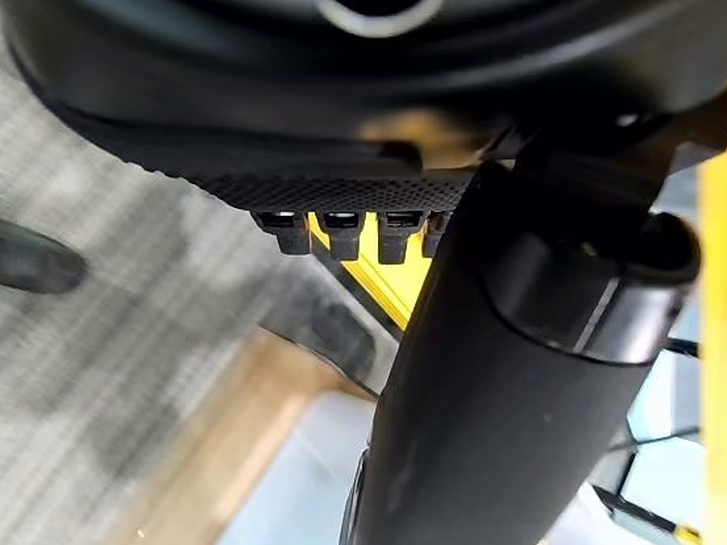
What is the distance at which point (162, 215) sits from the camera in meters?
0.538

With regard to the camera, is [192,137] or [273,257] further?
[273,257]

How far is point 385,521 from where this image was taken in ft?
0.312

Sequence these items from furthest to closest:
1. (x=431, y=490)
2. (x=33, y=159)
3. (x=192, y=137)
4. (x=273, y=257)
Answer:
(x=273, y=257)
(x=33, y=159)
(x=431, y=490)
(x=192, y=137)

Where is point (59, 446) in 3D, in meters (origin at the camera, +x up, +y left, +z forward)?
(-0.225, 0.391, 0.511)

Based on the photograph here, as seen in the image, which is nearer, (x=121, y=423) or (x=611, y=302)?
(x=611, y=302)

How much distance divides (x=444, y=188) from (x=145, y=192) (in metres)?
0.533

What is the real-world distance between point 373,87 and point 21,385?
61.4 centimetres

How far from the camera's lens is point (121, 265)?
1.710 ft

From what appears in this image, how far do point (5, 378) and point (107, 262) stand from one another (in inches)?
6.81

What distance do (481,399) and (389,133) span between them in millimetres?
55

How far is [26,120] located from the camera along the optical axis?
0.445 metres

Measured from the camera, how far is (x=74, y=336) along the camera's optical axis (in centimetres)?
50.4

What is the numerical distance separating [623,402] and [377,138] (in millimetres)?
67

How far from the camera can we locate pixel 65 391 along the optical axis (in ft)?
1.662

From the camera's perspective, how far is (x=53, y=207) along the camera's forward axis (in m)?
0.473

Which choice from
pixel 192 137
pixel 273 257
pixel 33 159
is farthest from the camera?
pixel 273 257

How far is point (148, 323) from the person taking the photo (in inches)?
21.63

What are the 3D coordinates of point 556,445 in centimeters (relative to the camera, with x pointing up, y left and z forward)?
(-3.5, -3.9, 7.8)

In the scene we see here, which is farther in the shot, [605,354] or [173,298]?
[173,298]

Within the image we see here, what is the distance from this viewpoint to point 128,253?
0.523 meters

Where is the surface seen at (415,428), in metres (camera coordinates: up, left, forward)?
(-0.036, -0.012, 0.091)

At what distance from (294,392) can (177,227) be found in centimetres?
27.5
